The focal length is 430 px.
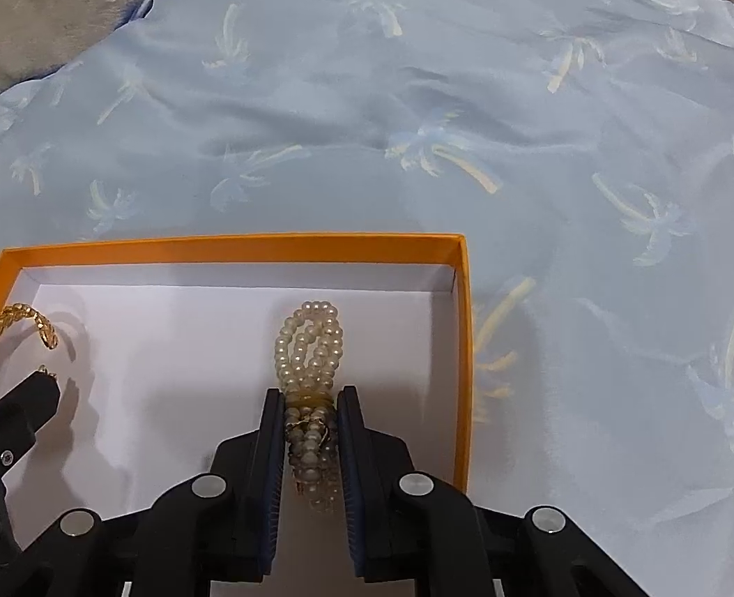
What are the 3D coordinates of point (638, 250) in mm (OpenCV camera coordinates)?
(110, -19, 148)

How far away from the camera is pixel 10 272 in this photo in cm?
16.0

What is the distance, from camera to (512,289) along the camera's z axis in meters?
0.15

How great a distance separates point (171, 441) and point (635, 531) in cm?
16.0

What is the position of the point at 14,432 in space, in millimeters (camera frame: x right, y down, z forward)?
(-107, 42, 95)

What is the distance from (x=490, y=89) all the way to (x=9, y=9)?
0.39 meters

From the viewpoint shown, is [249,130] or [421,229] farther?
[249,130]

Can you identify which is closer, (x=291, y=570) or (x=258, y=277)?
(x=291, y=570)

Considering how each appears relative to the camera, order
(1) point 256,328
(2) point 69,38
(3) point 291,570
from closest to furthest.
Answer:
1. (3) point 291,570
2. (1) point 256,328
3. (2) point 69,38

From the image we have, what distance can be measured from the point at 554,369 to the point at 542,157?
0.301ft

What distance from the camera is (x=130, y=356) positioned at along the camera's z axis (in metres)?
0.15

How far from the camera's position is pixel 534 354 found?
13.7cm

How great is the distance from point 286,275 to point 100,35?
1.030 feet

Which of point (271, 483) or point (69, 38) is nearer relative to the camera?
point (271, 483)

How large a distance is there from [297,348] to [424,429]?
0.157 feet

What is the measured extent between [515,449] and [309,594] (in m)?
0.08

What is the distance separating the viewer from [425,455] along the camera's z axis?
0.12 meters

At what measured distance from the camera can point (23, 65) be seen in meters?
0.27

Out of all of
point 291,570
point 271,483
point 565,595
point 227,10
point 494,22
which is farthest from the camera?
point 227,10

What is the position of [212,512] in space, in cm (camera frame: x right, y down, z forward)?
(-2.7, 3.9, 6.8)

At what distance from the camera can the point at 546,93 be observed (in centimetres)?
16.8

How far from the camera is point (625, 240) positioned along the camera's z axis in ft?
0.49

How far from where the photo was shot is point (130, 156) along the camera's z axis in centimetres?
20.9
